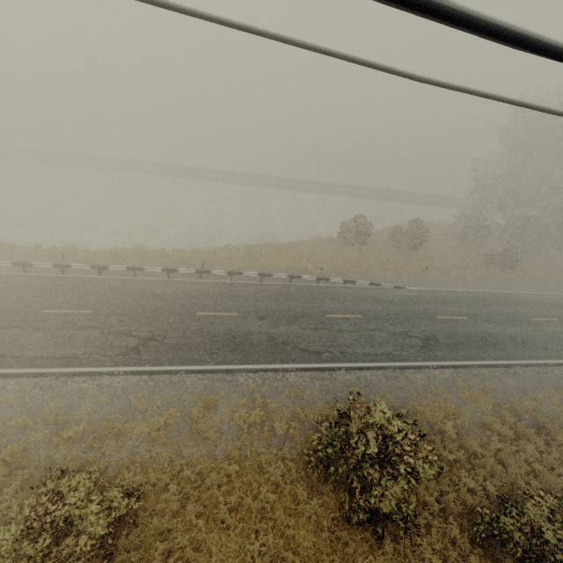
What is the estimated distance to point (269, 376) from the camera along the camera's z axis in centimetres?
1270

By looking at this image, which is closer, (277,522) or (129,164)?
(277,522)

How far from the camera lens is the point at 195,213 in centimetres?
3102

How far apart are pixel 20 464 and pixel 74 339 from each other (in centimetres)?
521

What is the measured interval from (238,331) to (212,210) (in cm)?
2158

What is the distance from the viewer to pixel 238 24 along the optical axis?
10.7ft

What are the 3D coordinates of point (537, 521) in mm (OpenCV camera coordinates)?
(6793, 6350, 7457)

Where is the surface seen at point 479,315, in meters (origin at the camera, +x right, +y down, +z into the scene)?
(13.31, 2.27, 18.89)

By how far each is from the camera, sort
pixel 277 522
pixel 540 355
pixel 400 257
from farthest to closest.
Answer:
pixel 400 257 > pixel 540 355 > pixel 277 522

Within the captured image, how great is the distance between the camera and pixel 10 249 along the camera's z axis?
61.7 ft

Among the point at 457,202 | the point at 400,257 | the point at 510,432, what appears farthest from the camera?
the point at 457,202

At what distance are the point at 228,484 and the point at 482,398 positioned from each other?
1177 centimetres

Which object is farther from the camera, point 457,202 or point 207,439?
point 457,202

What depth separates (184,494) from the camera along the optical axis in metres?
8.70

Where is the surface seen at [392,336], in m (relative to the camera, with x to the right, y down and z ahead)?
(6.27, 3.10, 15.85)

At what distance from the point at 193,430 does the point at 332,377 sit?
20.7 ft

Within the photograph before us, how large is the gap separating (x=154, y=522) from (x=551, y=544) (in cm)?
1022

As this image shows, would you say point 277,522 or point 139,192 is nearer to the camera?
point 277,522

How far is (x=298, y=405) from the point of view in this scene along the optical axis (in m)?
11.7

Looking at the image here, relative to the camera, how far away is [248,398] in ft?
38.1
